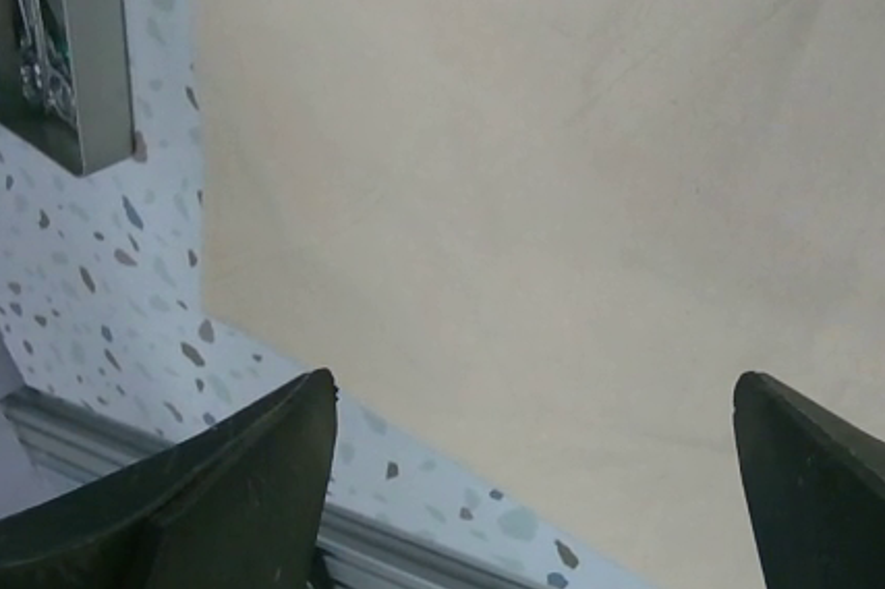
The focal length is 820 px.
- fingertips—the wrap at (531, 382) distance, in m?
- roughly 0.221 m
